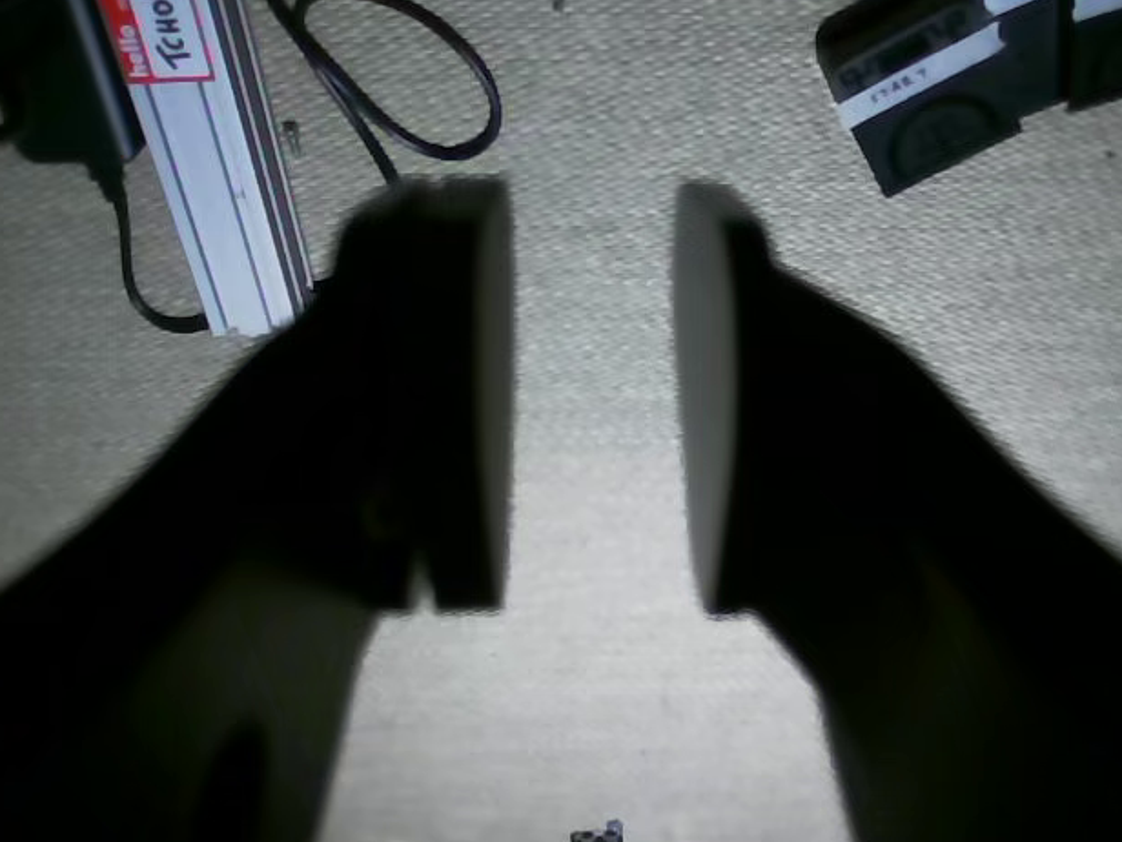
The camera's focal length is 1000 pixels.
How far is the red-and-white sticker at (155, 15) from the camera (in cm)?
60.4
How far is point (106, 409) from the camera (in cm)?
87.3
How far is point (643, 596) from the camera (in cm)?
100.1
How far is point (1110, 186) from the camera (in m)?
0.725
